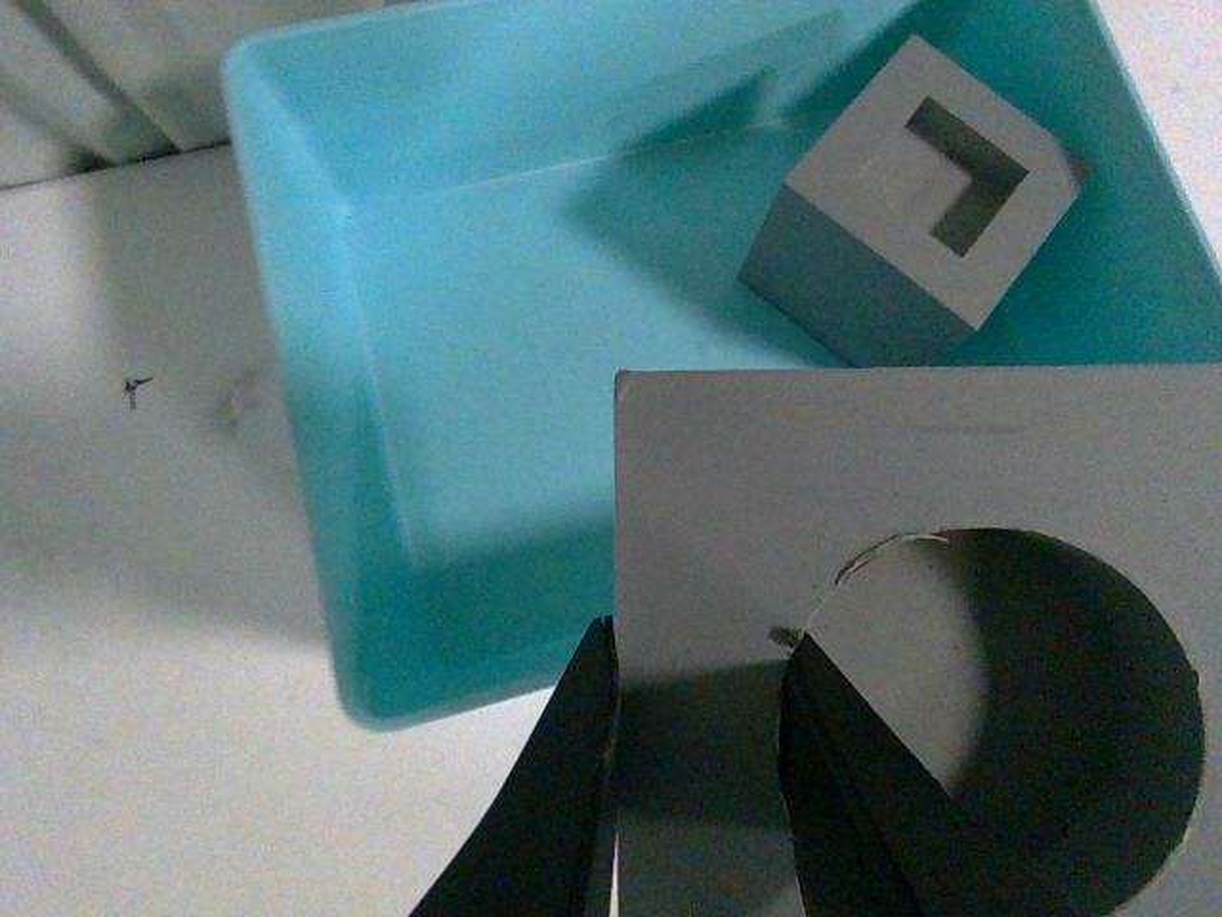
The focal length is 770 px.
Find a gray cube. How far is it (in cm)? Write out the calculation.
Position in the image: (909, 218)
Endpoints: (815, 147), (1004, 290)
Apparent size = sqrt((1004 - 815)**2 + (290 - 147)**2) = 237 px
True size ~ 8.7 cm
Depth = focal length * true size / apparent size = 770 * 8.7 / 237 = 28.3 cm
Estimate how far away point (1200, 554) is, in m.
0.089
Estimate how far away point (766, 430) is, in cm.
9.1
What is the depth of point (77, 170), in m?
0.353
